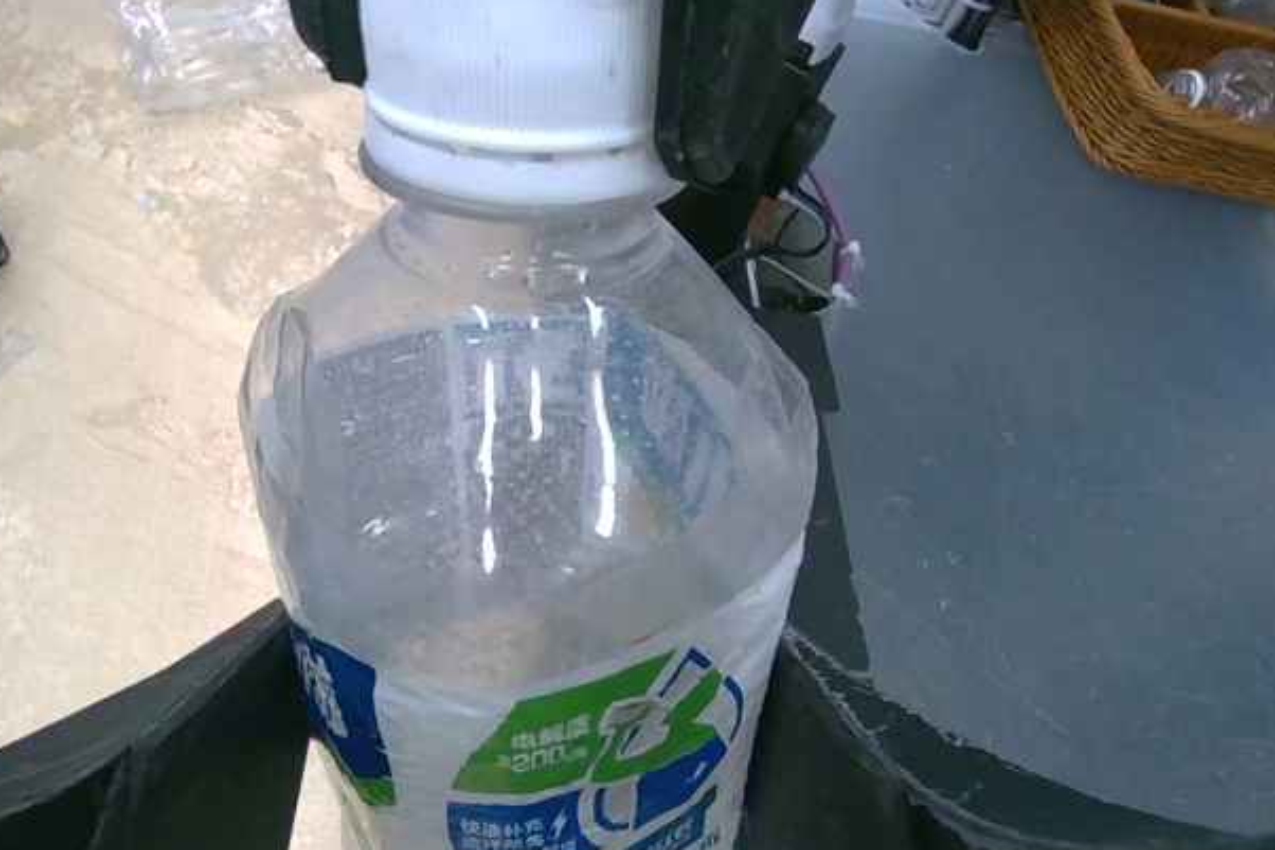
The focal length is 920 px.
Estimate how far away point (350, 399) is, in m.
0.09
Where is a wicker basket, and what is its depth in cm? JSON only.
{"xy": [1112, 43], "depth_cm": 63.2}
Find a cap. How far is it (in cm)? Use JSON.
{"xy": [507, 43], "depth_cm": 7.1}
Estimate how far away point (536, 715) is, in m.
0.09
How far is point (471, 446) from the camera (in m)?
0.09
